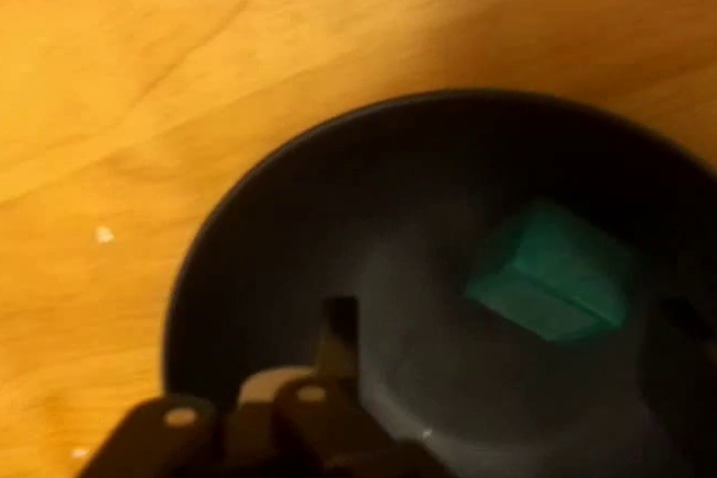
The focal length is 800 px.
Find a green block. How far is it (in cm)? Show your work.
Pixel: (554, 270)
Edge pixels: (491, 239), (627, 314)
Span in pixels = √((627 - 491)² + (314 - 239)²) = 155 px
Real span ≈ 4.2 cm
Depth = focal length × real span / span in pixels = 800 × 4.2 / 155 = 21.7 cm
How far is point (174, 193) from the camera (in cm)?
28.3
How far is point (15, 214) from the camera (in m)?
0.304
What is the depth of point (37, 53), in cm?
27.8
